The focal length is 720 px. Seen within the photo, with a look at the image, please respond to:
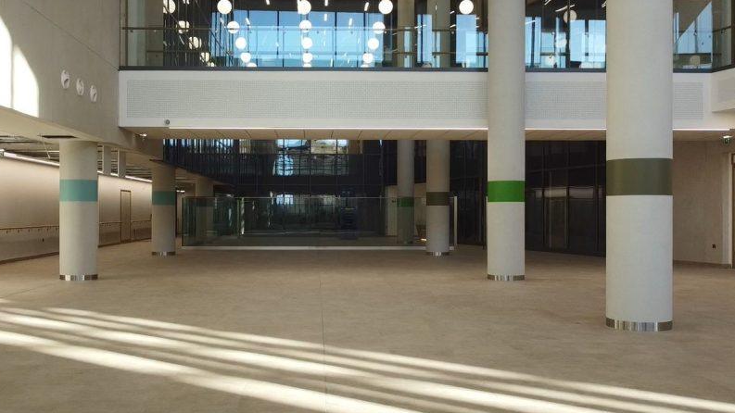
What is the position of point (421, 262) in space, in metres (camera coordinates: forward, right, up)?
(23.15, 1.71, -1.79)

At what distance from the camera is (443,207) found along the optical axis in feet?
87.6

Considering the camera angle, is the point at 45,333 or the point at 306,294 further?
the point at 306,294

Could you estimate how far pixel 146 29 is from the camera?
18.1 m

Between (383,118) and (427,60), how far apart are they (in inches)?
77.3

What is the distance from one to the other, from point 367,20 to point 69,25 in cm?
762

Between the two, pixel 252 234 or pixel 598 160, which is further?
pixel 252 234

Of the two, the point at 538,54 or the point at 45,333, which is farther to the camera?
the point at 538,54

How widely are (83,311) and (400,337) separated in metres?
5.47

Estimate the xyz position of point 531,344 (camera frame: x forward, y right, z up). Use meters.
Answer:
(9.05, 2.02, -1.70)

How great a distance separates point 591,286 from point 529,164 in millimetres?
14380

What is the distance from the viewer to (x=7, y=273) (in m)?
18.4

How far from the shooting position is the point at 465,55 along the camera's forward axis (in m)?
18.7

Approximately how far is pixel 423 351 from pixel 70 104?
9.46 meters

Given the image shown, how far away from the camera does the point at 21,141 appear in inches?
684

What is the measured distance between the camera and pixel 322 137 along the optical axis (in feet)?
69.4

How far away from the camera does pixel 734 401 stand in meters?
6.42

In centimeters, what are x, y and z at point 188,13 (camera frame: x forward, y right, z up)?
(1901, -477, 516)

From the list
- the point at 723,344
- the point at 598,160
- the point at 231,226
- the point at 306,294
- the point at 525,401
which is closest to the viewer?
the point at 525,401

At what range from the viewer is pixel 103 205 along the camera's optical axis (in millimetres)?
32451

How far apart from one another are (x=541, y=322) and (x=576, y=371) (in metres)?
3.30

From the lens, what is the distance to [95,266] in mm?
17043

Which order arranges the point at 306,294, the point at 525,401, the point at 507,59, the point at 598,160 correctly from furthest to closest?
the point at 598,160, the point at 507,59, the point at 306,294, the point at 525,401
